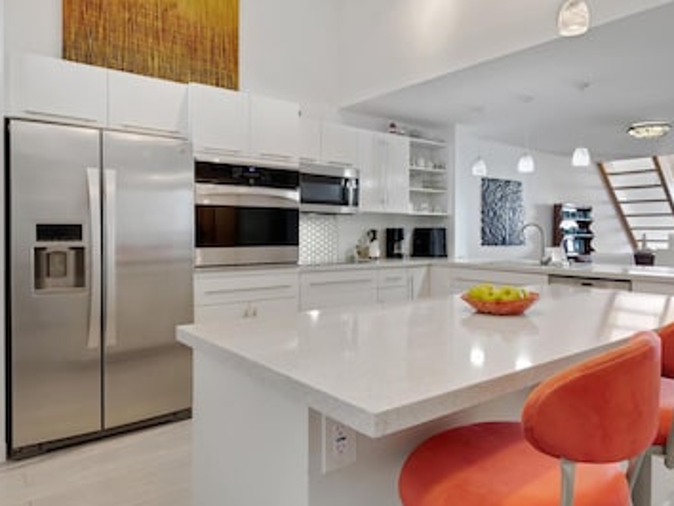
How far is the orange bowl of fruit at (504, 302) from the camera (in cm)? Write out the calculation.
Opposite edges: (461, 296), (536, 301)
True size: about 27.9 cm
Size in the image = sqrt((536 - 461)^2 + (301 - 296)^2) = 75 px
Focal length: about 480 px
Distance = focal length * true size / size in the image = 480 * 27.9 / 75 = 178.6 cm
